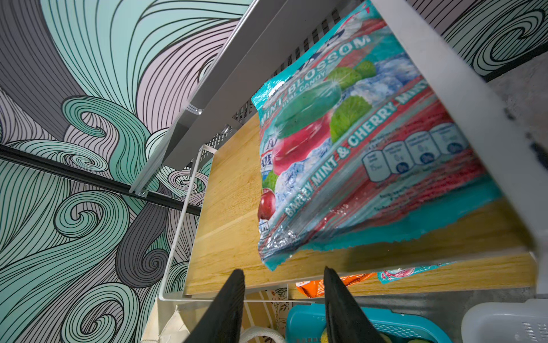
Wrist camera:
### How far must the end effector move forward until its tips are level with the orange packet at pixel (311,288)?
about 12.0 cm

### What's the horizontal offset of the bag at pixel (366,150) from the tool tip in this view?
3.9 cm to the right

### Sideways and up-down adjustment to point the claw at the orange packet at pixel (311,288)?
4.7 cm to the right, 19.3 cm down

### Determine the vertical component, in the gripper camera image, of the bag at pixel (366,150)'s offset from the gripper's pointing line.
5.6 cm up

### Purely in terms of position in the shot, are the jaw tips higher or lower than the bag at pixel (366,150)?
lower

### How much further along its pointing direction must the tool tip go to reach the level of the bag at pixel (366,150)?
about 1.8 cm

